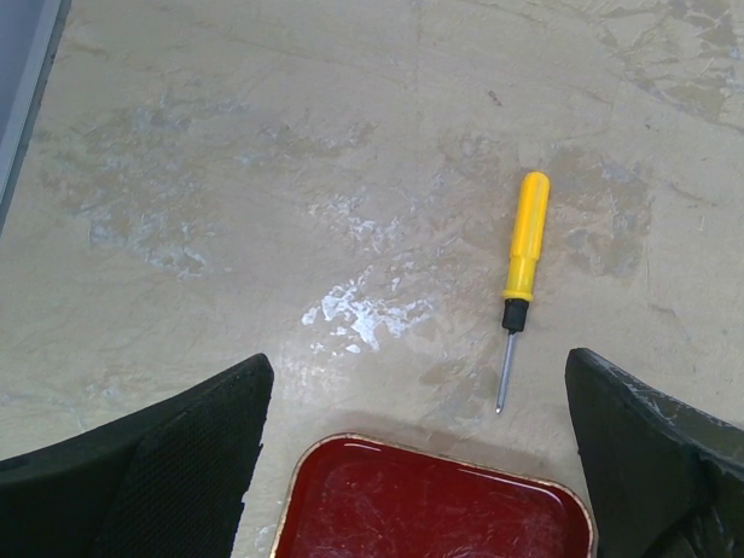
The camera sees the yellow screwdriver @ (529, 226) at a depth of 314 mm.
The side offset from the fingertips to the yellow screwdriver @ (529, 226) works out to 56 mm to the right.
